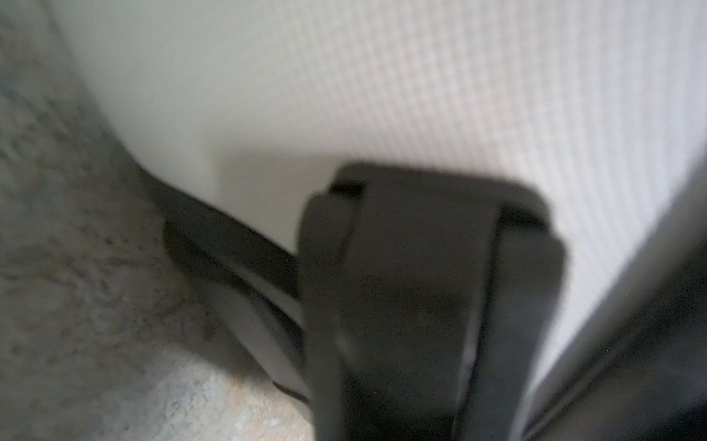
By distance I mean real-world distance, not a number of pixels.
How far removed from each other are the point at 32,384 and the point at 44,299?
0.047 ft

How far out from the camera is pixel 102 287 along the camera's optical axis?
76 millimetres

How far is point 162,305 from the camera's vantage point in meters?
0.09

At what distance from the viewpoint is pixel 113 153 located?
0.243 ft

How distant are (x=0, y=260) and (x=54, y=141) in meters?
0.02

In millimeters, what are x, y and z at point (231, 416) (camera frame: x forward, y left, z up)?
(122, 41, -62)

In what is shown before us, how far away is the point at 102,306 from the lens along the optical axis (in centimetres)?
7.6

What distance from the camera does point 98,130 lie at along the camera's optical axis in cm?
7.1

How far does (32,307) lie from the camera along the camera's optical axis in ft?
0.21

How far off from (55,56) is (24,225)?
27 millimetres

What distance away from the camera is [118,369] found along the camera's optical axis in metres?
0.08

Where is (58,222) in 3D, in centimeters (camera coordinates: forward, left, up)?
(6.7, 5.2, 0.0)

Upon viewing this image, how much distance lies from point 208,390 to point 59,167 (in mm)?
72

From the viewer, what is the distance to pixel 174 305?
3.67 inches

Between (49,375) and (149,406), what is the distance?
0.092 ft

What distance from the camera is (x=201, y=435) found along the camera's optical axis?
0.11 m

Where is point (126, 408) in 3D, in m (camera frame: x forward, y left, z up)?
(0.085, 0.052, -0.040)
